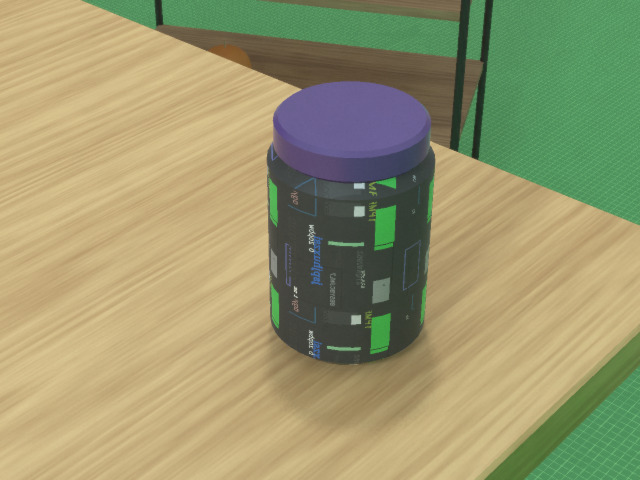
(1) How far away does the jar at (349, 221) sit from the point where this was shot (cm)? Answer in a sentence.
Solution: The jar at (349, 221) lies at roughly 48.5 centimetres from the camera.
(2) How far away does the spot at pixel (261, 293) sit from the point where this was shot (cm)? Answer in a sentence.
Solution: The spot at pixel (261, 293) lies at roughly 58.0 centimetres from the camera.
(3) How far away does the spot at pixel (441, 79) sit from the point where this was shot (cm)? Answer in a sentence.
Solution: The spot at pixel (441, 79) lies at roughly 175.0 centimetres from the camera.
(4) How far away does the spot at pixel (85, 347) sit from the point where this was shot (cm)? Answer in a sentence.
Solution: The spot at pixel (85, 347) lies at roughly 54.4 centimetres from the camera.
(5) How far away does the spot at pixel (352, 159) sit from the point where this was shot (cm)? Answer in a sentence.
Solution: The spot at pixel (352, 159) lies at roughly 47.2 centimetres from the camera.
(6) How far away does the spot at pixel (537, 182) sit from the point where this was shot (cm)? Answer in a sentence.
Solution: The spot at pixel (537, 182) lies at roughly 191.0 centimetres from the camera.
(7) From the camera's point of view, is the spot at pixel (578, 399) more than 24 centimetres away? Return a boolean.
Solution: true
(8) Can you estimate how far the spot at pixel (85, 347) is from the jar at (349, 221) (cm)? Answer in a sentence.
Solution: As the crow flies, the jar at (349, 221) to the spot at pixel (85, 347) is 14.5 centimetres.
